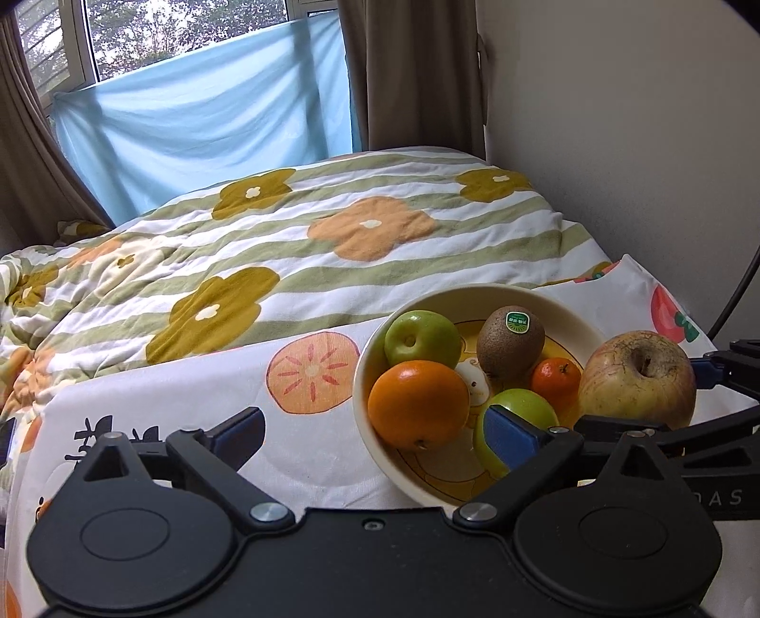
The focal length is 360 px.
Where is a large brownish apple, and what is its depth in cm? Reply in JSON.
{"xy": [636, 379], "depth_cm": 13.5}
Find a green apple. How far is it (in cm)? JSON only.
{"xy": [420, 337], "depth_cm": 23.2}
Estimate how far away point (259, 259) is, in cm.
73.8
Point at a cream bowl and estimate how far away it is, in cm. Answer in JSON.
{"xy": [475, 291], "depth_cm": 29.0}
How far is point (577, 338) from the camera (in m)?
0.255
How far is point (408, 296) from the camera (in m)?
0.621
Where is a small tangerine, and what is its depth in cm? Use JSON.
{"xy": [555, 378], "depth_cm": 21.8}
